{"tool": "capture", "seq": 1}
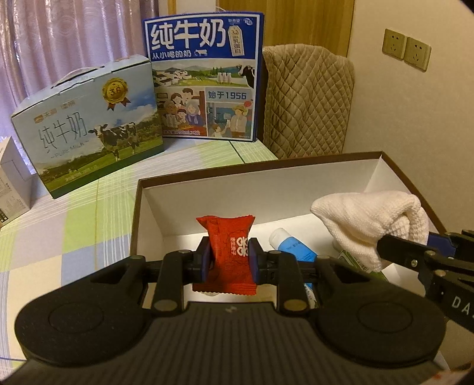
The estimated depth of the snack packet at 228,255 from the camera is 13.7 cm.
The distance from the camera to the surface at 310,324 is 5.2 cm.
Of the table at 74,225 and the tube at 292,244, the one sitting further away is the table.
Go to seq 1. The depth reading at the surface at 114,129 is 36.1 cm.
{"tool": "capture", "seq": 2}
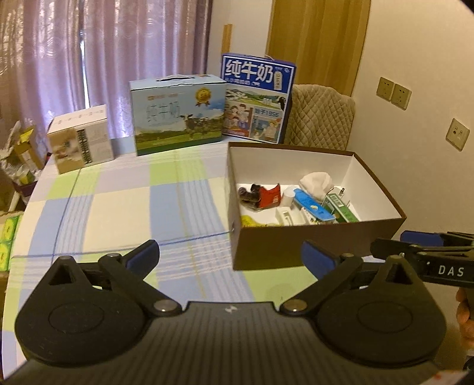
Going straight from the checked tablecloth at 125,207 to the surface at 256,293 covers 33.0 cm.
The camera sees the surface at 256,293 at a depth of 33.8 cm.
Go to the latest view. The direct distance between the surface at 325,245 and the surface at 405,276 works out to 30.2 cm.
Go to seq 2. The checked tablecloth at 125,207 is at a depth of 45.3 cm.
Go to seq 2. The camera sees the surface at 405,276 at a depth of 6.5 cm.
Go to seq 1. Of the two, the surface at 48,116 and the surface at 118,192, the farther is the surface at 118,192.
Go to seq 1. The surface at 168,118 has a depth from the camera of 46.3 cm.
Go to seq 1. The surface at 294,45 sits 49.5 cm from the camera.
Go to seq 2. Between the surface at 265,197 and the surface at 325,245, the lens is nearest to the surface at 325,245.
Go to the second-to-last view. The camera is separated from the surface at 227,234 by 14.4 cm.
